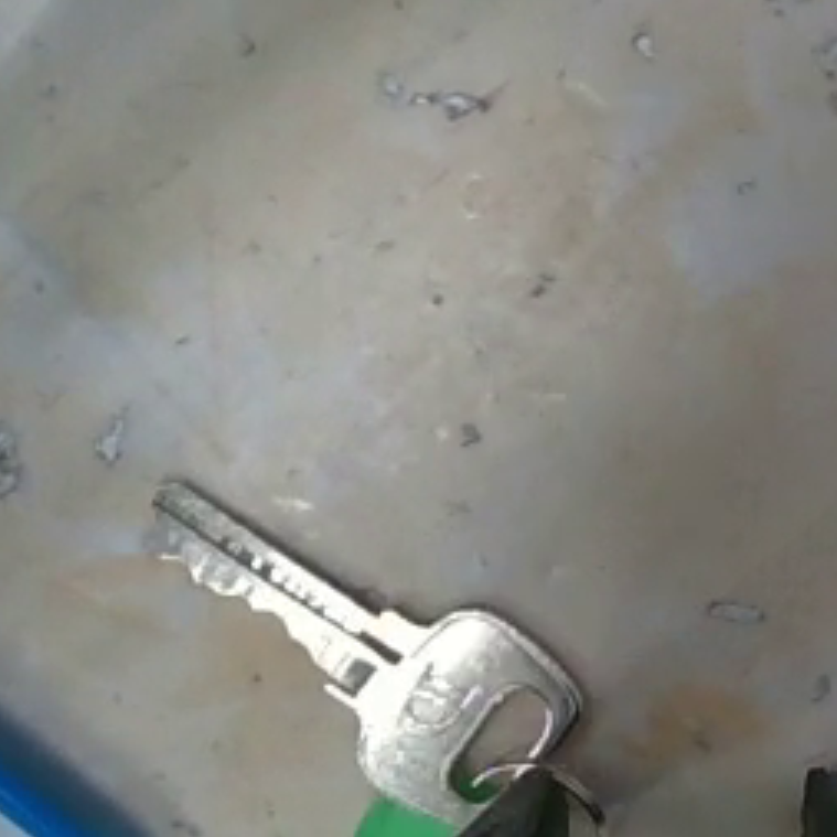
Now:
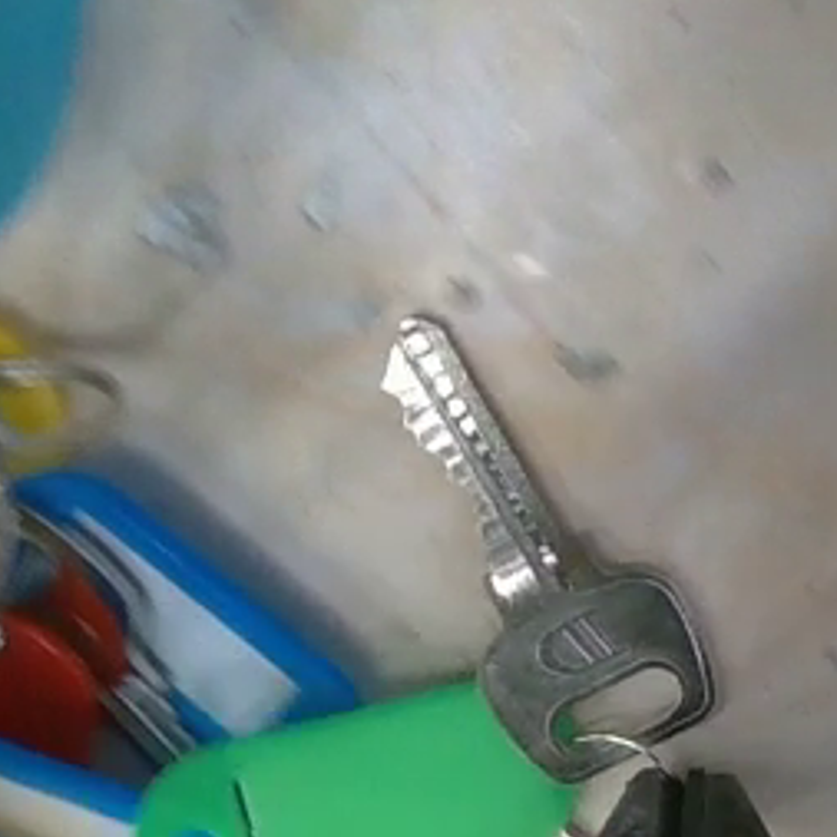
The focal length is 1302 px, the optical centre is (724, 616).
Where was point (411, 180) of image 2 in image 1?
[195, 426]
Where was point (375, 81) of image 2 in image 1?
[163, 339]
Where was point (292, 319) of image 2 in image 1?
[84, 542]
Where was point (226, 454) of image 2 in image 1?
[19, 660]
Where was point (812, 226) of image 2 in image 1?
[556, 483]
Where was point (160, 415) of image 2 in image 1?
out of view
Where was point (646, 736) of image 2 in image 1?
moved
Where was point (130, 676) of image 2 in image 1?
out of view
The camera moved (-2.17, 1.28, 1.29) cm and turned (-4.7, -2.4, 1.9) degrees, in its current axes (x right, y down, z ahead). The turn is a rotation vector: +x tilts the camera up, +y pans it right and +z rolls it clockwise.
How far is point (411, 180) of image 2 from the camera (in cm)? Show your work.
Match in image 1: (195, 426)
Lens distortion: small
Corrected for the turn = (195, 426) rotated by (4.7, 2.4, -1.9) degrees = (243, 336)
Disparity in x = 243 − 411 = -168 px
Pixels from centre = 243 − 724 = -481 px
Depth = (focal length × move right − pixels from centre × move ahead) / disparity = (1302 × (-2.17) − (-481) × 1.29) / (-168) = (-2825.34 − (-620.49)) / (-168) = -2204.85 / (-168) = 13.1 cm
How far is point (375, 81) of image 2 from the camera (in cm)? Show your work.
Match in image 1: (163, 339)
Lens distortion: small
Corrected for the turn = (163, 339) rotated by (4.7, 2.4, -1.9) degrees = (205, 249)
Disparity in x = 205 − 375 = -170 px
Pixels from centre = 205 − 724 = -519 px
Depth = (focal length × move right − pixels from centre × move ahead) / disparity = (1302 × (-2.17) − (-519) × 1.29) / (-170) = (-2825.34 − (-669.51)) / (-170) = -2155.83 / (-170) = 12.7 cm
